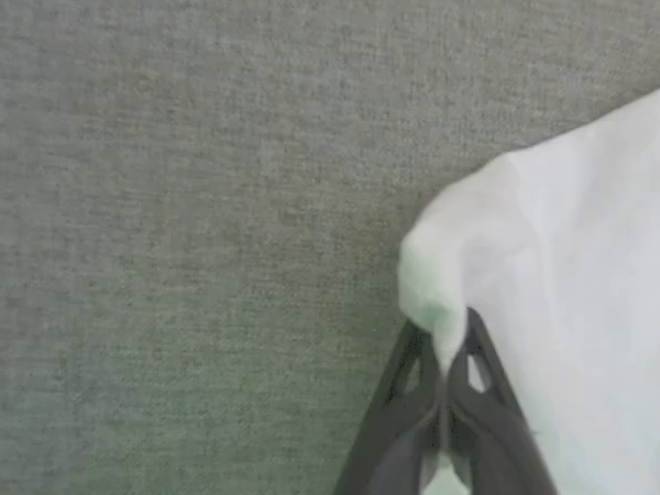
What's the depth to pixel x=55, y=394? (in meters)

0.113 m

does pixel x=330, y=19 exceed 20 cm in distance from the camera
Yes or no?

no

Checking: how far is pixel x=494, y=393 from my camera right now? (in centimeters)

8.2 cm

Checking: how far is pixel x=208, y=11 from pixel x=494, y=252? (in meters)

0.075 m

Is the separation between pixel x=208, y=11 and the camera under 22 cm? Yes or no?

yes

